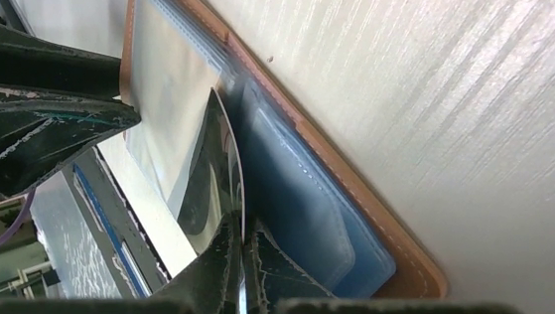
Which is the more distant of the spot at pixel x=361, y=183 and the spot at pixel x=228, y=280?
Depth comparison of the spot at pixel x=361, y=183 and the spot at pixel x=228, y=280: the farther is the spot at pixel x=361, y=183.
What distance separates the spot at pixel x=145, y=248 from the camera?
The distance from the camera to the spot at pixel x=145, y=248 is 28.3 centimeters.
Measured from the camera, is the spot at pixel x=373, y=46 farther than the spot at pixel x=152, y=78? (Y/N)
N.
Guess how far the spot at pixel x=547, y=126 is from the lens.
From the lens, the spot at pixel x=547, y=126 is about 7.6 centimeters away.
